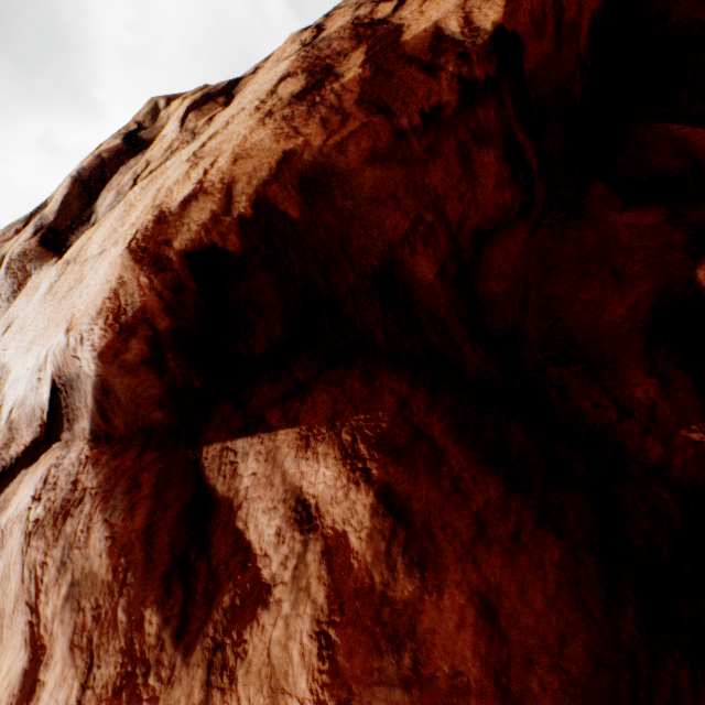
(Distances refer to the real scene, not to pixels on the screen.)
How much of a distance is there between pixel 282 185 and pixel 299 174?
183 millimetres

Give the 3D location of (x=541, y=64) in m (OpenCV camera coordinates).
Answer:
(1.97, -3.00, 3.67)

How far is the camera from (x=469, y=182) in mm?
3451

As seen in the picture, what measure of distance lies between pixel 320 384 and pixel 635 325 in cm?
262

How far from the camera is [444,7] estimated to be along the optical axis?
3848 millimetres

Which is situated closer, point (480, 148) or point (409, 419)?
point (409, 419)

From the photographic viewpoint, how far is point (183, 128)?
6352mm

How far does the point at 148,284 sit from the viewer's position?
322 cm

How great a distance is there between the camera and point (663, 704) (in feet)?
6.09

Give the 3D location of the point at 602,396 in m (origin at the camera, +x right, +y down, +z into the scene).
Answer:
(1.99, 0.35, 2.81)

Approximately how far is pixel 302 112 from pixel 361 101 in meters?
0.59

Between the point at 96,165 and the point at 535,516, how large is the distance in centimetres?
1015

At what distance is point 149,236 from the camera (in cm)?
339

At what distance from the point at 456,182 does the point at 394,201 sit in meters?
0.63

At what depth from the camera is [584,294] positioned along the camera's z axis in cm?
307

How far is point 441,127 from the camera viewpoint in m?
3.39

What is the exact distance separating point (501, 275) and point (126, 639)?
13.3ft

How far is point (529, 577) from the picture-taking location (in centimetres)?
210

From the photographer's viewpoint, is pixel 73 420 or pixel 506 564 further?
pixel 73 420

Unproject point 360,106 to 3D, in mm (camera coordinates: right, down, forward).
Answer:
(80, -2376, 3402)

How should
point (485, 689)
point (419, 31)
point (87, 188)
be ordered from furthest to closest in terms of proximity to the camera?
point (87, 188) → point (419, 31) → point (485, 689)

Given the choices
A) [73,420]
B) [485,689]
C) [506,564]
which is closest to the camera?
[485,689]
